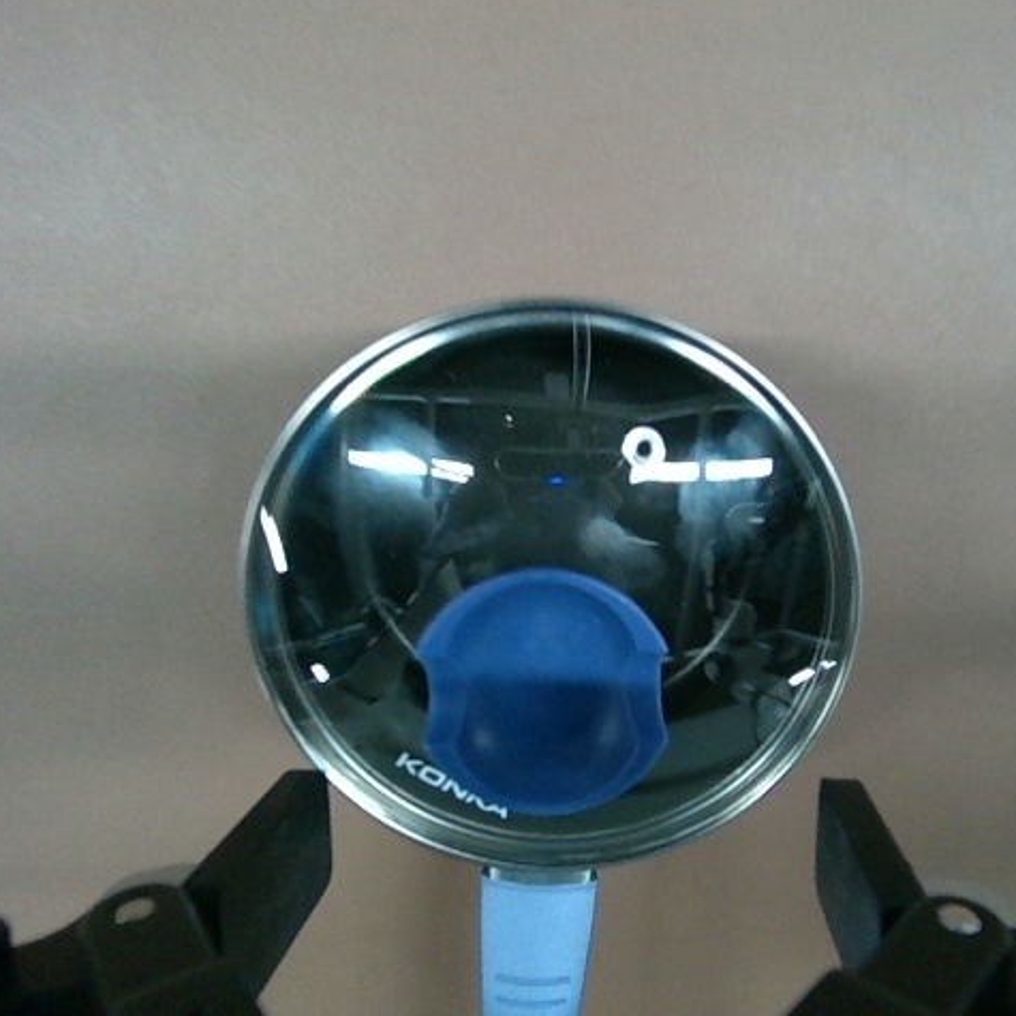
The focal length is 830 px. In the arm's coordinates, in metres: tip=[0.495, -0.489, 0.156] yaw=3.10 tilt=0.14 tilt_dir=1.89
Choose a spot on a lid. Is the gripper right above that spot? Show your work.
Lid: at (655, 636)
Where the gripper would land: (576, 761)
Gap right in the image ≈ 0.018 m
Gap up in the image ≈ 0.030 m
Image right, in the arm's axes = (cos(yaw), sin(yaw)) = (cos(3.10), sin(3.10)) = (-0.999, 0.042)
Image up, in the arm's axes = (-sin(yaw), cos(yaw)) = (-0.042, -0.999)
Move = gap right * image right + gap up * image up = 0.018 * (-0.999, 0.042) + 0.030 * (-0.042, -0.999) = (-0.019, -0.029) m
Target = tip + move = (0.495, -0.489) + (-0.019, -0.029) = (0.476, -0.518) m
Distance to move = sqrt((-0.019)^2 + (-0.029)^2) = 0.035 m
Lined up (within 0.02 m)? 0.035 >= 0.02, so no
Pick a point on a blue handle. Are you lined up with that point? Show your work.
Blue handle: at (537, 925)
Where the gripper would land: (576, 761)
Gap right in the image ≈ -0.016 m
Gap up in the image ≈ -0.090 m
Image right, in the arm's axes = (cos(yaw), sin(yaw)) = (cos(3.10), sin(3.10)) = (-0.999, 0.042)
Image up, in the arm's axes = (-sin(yaw), cos(yaw)) = (-0.042, -0.999)
Move = gap right * image right + gap up * image up = -0.016 * (-0.999, 0.042) + (-0.090) * (-0.042, -0.999) = (0.020, 0.089) m
Target = tip + move = (0.495, -0.489) + (0.020, 0.089) = (0.515, -0.400) m
Distance to move = sqrt(0.020^2 + 0.089^2) = 0.091 m
Lined up (within 0.02 m)? 0.091 >= 0.02, so no
